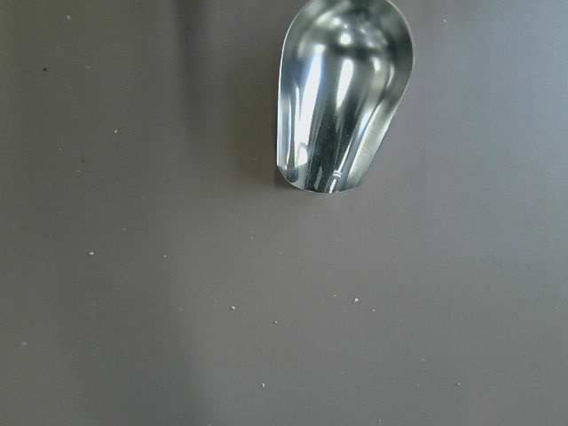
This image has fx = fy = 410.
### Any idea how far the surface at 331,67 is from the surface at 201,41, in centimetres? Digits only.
10.3

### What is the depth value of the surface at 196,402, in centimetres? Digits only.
33.4

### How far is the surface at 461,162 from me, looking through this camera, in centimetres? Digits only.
35.4

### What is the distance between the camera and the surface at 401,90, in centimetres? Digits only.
33.6

